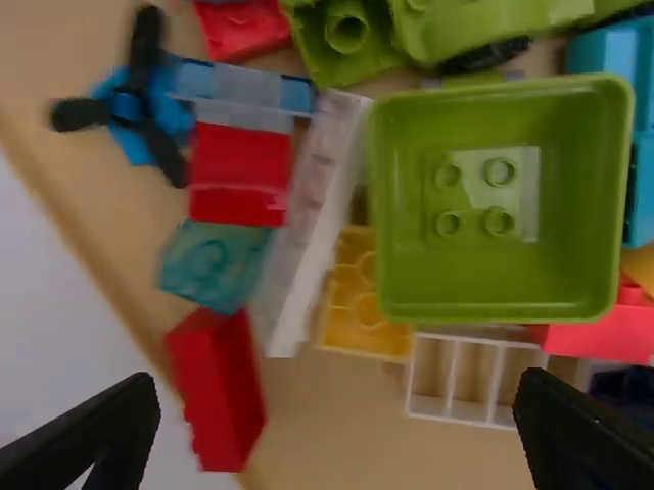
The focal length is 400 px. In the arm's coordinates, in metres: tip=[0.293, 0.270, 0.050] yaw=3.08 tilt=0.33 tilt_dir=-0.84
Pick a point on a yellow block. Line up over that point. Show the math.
Yellow block: at (358, 316)
Where the gripper would land: (368, 318)
Gap right in the image ≈ -0.004 m
Gap up in the image ≈ 0.000 m
Image right, in the arm's axes = (cos(yaw), sin(yaw)) = (cos(3.08), sin(3.08)) = (-0.998, 0.062)
Image up, in the arm's axes = (-sin(yaw), cos(yaw)) = (-0.062, -0.998)
Move = gap right × image right + gap up × image up = -0.004 × (-0.998, 0.062) + 0.000 × (-0.062, -0.998) = (0.004, 0.000) m
Goal = tip + move = (0.293, 0.270) + (0.004, 0.000) = (0.297, 0.270) m
Distance to move = √(0.004² + 0.000²) = 0.004 m
Lined up before moving (within 0.02 m)? 0.004 < 0.02, so yes
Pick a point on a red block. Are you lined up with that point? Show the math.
Red block: at (220, 393)
Where the gripper would land: (368, 318)
Gap right in the image ≈ -0.059 m
Gap up in the image ≈ -0.037 m
Image right, in the arm's axes = (cos(yaw), sin(yaw)) = (cos(3.08), sin(3.08)) = (-0.998, 0.062)
Image up, in the arm's axes = (-sin(yaw), cos(yaw)) = (-0.062, -0.998)
Move = gap right × image right + gap up × image up = -0.059 × (-0.998, 0.062) + (-0.037) × (-0.062, -0.998) = (0.061, 0.033) m
Goal = tip + move = (0.293, 0.270) + (0.061, 0.033) = (0.354, 0.303) m
Distance to move = √(0.061² + 0.033²) = 0.069 m
Lined up (within 0.02 m)? 0.069 ≥ 0.02, so no
